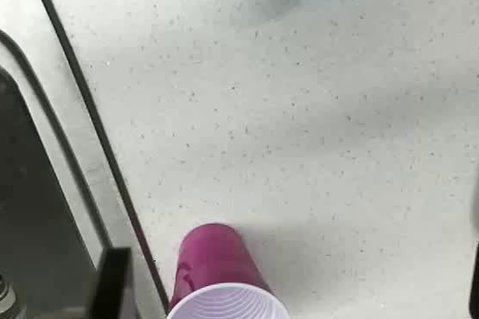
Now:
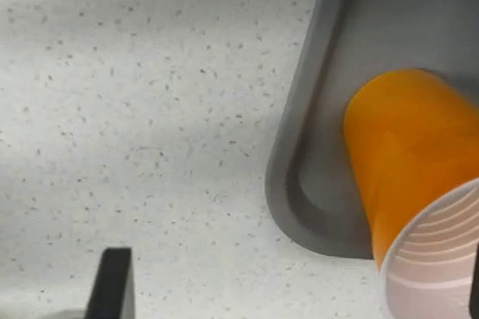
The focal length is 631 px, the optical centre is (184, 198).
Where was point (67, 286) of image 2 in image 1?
[346, 306]
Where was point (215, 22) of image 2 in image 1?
[438, 125]
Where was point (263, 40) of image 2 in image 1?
[467, 130]
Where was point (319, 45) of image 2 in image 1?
out of view
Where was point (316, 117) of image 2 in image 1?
out of view
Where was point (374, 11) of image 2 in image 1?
out of view
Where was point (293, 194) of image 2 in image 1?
out of view
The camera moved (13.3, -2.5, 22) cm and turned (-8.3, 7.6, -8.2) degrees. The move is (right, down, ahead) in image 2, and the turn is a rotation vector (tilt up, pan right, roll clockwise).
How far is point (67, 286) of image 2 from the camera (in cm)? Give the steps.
Same point in image 1: (346, 306)
Lens distortion: small
With the camera's turn undone = (346, 306) rotated by (8.3, -7.6, 8.2) degrees = (248, 228)
Shift in x = 248 − 67 = 181 px
Pixels from centre = 248 − 184 = 64 px
Depth = (focal length × move right − pixels from centre × move ahead) ÷ shift = (631 × 13.3 − 64 × 22) ÷ 181 = (8392.3 − 1408) ÷ 181 = 6984.3 ÷ 181 = 38.6 cm
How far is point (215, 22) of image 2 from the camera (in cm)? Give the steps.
Same point in image 1: (438, 125)
Lens distortion: small
With the camera's turn undone = (438, 125) rotated by (8.3, -7.6, 8.2) degrees = (364, 67)
Shift in x = 364 − 215 = 149 px
Pixels from centre = 364 − 184 = 180 px
Depth = (focal length × move right − pixels from centre × move ahead) ÷ shift = (631 × 13.3 − 180 × 22) ÷ 149 = (8392.3 − 3960) ÷ 149 = 4432.3 ÷ 149 = 29.7 cm
